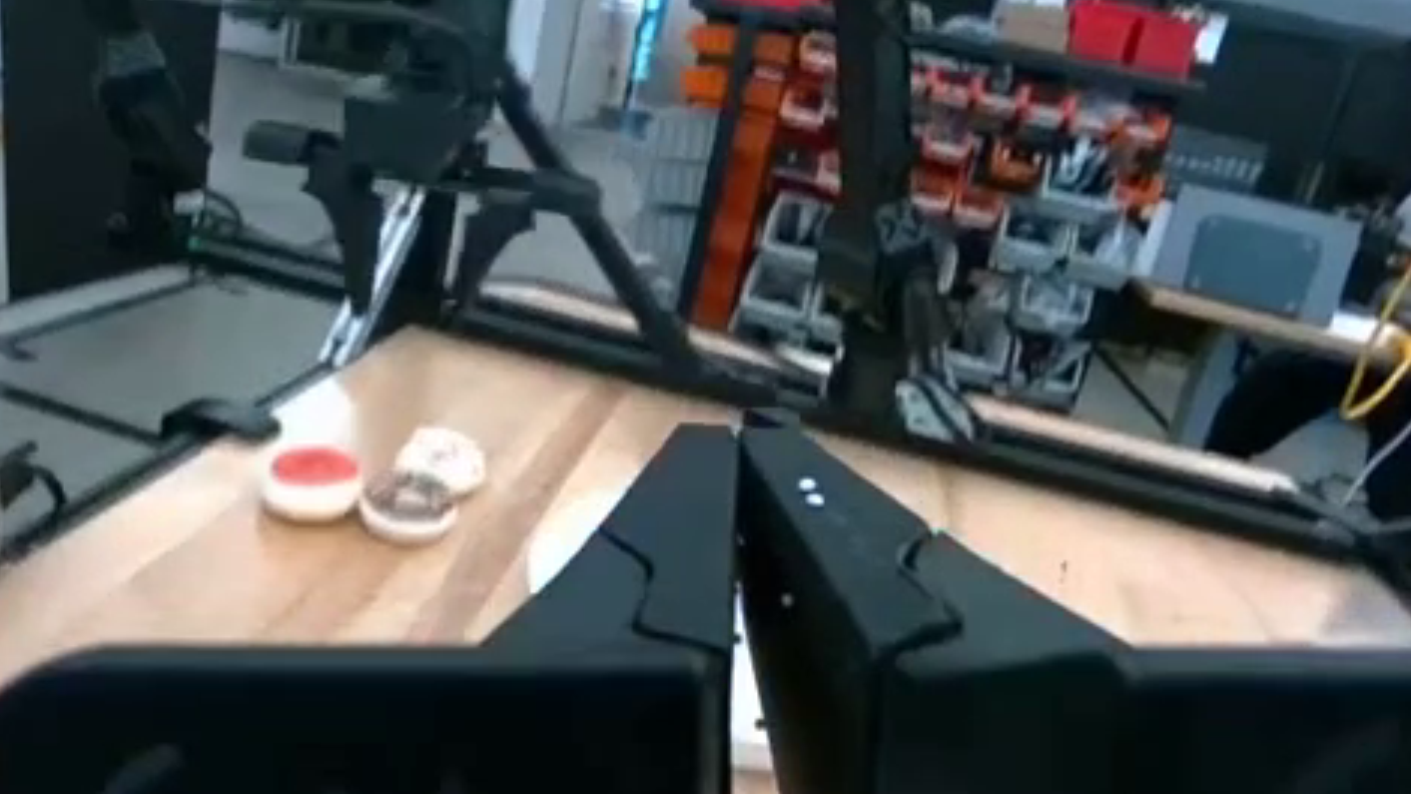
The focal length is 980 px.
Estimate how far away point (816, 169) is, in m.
2.46
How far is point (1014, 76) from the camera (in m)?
2.12
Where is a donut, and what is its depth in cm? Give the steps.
Location: (310, 483)
Endpoints: (262, 485), (360, 485)
Span in pixels = 360 - 262 = 98 px
True span ≈ 4.7 cm
Distance from the camera = focal length * true span / span in pixels = 980 * 4.7 / 98 = 47.0 cm
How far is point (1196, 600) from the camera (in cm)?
57.8
